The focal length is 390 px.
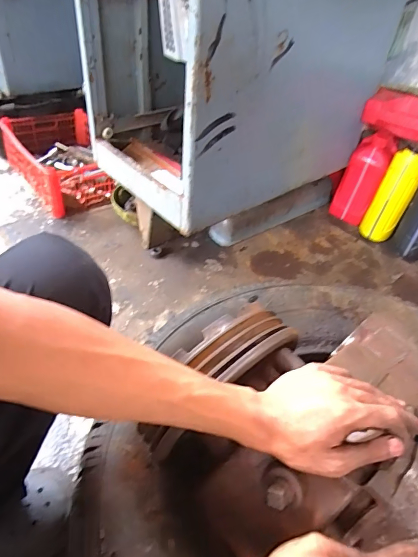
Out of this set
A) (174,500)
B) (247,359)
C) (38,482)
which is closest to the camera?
(247,359)

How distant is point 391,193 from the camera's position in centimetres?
106.6

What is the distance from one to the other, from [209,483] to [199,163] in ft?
1.71

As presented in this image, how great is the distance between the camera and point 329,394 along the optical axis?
0.35m

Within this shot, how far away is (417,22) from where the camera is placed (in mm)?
980

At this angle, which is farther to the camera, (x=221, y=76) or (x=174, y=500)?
(x=221, y=76)

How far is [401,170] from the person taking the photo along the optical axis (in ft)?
3.35

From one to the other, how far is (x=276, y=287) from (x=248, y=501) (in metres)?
0.40

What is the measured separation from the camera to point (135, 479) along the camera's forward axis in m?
0.47

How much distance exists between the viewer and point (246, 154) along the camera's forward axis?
0.80 metres

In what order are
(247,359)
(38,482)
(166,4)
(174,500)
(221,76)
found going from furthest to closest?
1. (166,4)
2. (221,76)
3. (38,482)
4. (174,500)
5. (247,359)

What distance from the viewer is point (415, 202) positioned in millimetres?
1039

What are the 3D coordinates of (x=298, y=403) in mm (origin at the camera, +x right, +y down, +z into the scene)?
(81, 111, 357)

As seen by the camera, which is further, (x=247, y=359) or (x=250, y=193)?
(x=250, y=193)

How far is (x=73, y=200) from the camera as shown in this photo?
112.7 centimetres

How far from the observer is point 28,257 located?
0.36 meters

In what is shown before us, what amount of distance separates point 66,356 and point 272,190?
2.430ft

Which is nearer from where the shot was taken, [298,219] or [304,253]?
[304,253]

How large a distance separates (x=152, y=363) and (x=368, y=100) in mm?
973

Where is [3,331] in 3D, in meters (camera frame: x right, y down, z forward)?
(-0.139, 0.035, 0.271)

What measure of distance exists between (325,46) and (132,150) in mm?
530

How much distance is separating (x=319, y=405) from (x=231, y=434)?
0.08 meters

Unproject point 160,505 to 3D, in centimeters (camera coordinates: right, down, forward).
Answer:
(-5.4, 25.5, 46.2)
